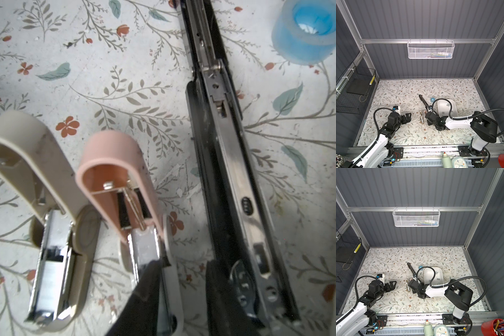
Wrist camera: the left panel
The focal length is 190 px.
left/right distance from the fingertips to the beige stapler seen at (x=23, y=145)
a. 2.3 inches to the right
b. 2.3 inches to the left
b. 2.3 inches to the left
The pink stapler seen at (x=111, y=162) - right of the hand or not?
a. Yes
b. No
b. No
